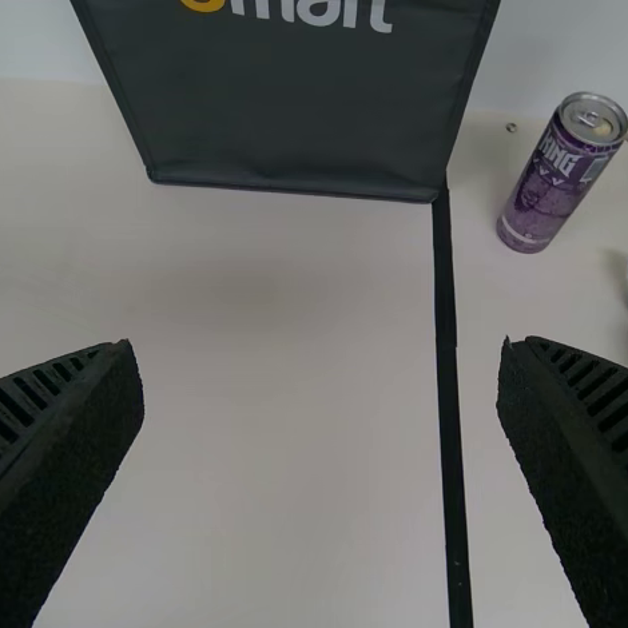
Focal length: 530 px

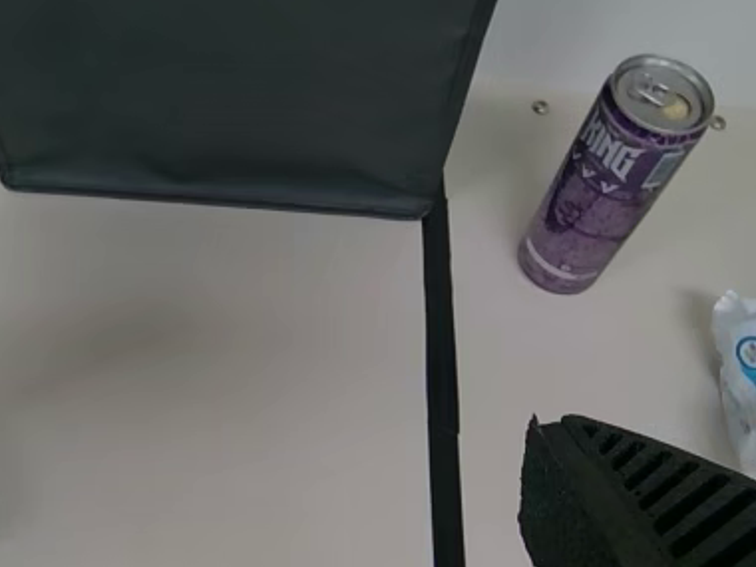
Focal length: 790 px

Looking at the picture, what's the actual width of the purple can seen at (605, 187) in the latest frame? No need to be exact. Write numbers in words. two inches
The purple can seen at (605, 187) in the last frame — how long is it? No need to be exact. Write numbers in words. six inches
